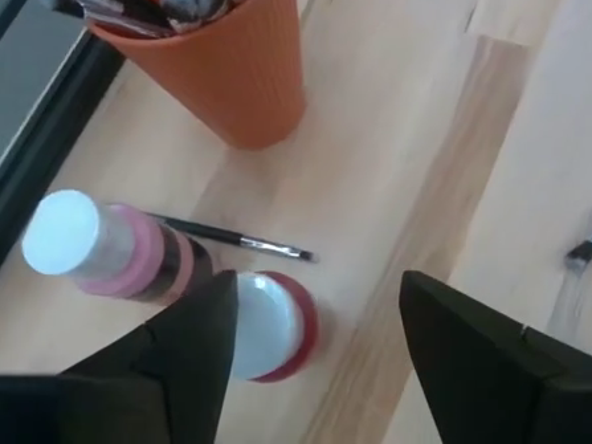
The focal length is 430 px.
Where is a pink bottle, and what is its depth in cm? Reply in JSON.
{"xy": [96, 243], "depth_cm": 12.6}
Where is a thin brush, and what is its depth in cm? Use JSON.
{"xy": [579, 257], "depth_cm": 18.5}
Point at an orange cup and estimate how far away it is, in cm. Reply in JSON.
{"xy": [225, 66], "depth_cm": 15.5}
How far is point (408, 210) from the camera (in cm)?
21.1
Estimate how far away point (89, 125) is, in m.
0.26
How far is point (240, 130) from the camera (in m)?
0.21
